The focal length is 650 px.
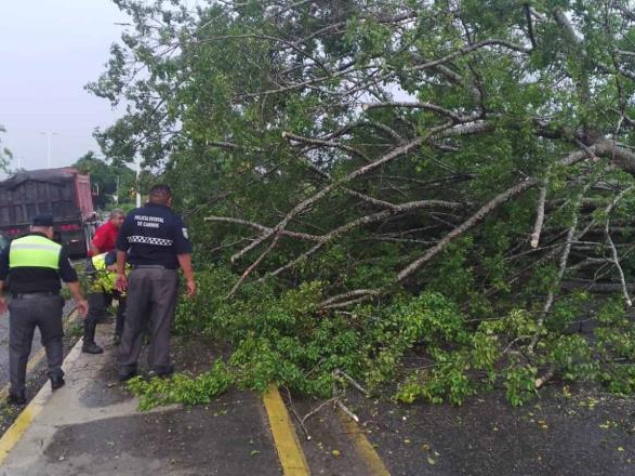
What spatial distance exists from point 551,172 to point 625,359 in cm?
162

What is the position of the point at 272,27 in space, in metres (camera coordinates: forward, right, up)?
(8.57, -0.60, 2.80)

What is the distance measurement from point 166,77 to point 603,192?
20.7 feet

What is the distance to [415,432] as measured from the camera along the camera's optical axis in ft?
15.0

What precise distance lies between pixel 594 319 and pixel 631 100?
2456 mm

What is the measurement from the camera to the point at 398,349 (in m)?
5.39

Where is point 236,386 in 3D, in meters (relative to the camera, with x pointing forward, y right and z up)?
(5.24, -0.66, -1.21)

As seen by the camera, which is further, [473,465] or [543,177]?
[543,177]

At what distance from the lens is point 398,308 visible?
5.84m

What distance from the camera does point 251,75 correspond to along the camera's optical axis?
7855 mm

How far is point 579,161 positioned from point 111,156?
8.69 m

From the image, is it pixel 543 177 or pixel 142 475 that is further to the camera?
pixel 543 177

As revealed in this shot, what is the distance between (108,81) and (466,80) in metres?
7.41

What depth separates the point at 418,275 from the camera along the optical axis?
679 cm

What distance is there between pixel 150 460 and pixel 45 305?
2000 millimetres

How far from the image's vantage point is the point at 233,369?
544 cm

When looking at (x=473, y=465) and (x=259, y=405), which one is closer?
(x=473, y=465)

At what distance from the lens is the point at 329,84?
663 centimetres

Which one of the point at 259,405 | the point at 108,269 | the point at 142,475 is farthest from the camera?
the point at 108,269

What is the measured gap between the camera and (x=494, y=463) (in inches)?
160

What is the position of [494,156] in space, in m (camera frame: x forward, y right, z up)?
(6.07, 1.65, 0.76)

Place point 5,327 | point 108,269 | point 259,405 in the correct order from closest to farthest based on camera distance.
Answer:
1. point 259,405
2. point 108,269
3. point 5,327

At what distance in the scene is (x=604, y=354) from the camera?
4775 mm
